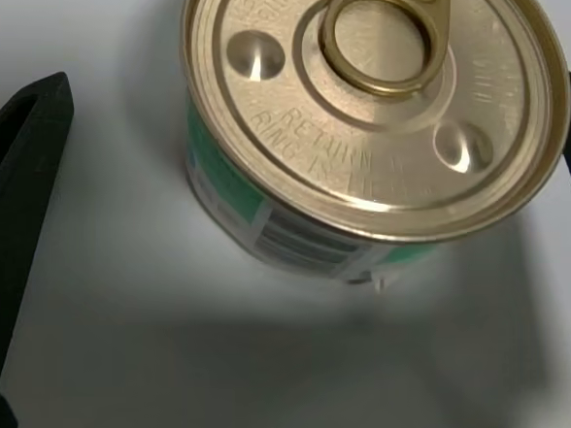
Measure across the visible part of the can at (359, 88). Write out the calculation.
True span ~ 6.8 cm
Edges: (188, 96), (568, 79)
Span in the image = sqrt((568 - 188)**2 + (96 - 79)**2) = 380 px
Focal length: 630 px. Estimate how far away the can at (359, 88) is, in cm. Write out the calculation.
Distance from the camera = focal length * true span / span in the image = 630 * 6.8 / 380 = 11.3 cm
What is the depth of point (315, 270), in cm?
12.3
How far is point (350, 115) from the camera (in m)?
0.107
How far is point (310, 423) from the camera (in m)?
0.118
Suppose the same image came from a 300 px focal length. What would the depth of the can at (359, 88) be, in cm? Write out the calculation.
Distance from the camera = focal length * true span / span in the image = 300 * 6.8 / 380 = 5.4 cm
